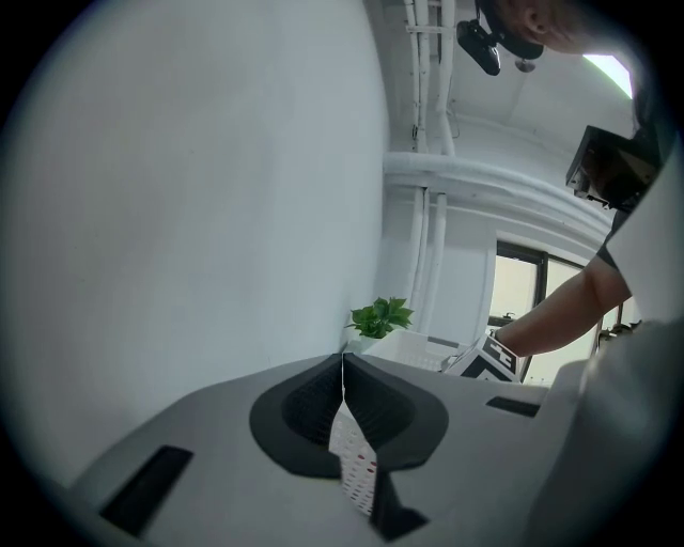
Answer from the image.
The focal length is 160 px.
**Question:** The spot at pixel (309, 213) and the spot at pixel (373, 190): which of them is farther from the lens?
**Answer:** spot at pixel (373, 190)

**Question:** the depth at the spot at pixel (336, 337)? Answer in mm. Just the number.
**Answer:** 659

**Question:** does the camera sit more than 90 millimeters from the spot at pixel (227, 295)
**Answer:** yes

**Question:** Depth-wise, the spot at pixel (399, 138) or the spot at pixel (337, 338): which comes first?
**Answer:** spot at pixel (337, 338)

**Question:** Estimate depth: the spot at pixel (391, 130). Answer in mm. Just the number.
**Answer:** 1388

**Question:** What distance separates the spot at pixel (399, 138) from the spot at pixel (337, 338)? Answer in mm. Just the number.
**Answer:** 1986

